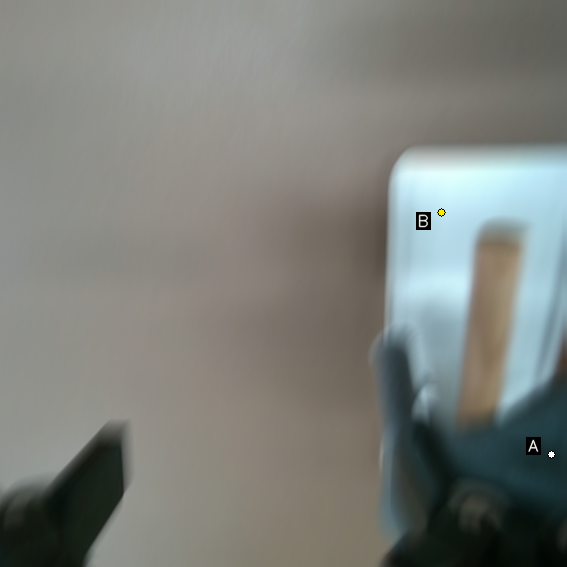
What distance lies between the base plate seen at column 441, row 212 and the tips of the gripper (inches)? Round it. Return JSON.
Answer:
{"estimate_in": 7}
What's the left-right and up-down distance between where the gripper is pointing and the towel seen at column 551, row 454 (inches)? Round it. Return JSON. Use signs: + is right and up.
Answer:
{"right_in": 4, "up_in": 0}
